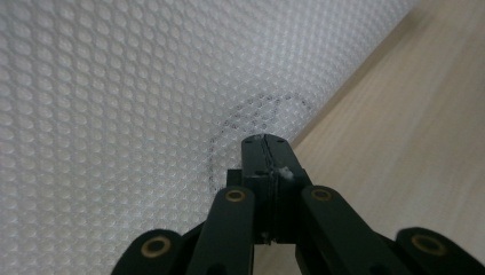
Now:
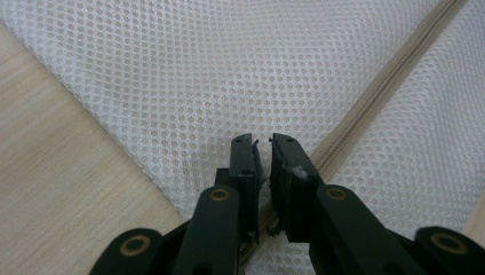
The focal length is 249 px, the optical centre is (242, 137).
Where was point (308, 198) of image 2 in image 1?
on the gripper
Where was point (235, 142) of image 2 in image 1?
on the gripper
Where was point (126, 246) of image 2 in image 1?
on the gripper
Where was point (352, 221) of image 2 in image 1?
on the gripper
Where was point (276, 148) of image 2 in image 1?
on the gripper
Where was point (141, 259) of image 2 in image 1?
on the gripper
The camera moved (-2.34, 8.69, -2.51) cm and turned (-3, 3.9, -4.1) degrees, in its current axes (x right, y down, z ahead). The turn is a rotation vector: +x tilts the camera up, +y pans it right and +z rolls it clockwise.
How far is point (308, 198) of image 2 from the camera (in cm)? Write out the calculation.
In image 1: it moves with the camera, so can't triangulate
Depth by eye ~ 7.4 cm
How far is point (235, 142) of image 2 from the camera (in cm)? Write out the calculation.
In image 1: it moves with the camera, so can't triangulate
Depth by eye ~ 9.5 cm
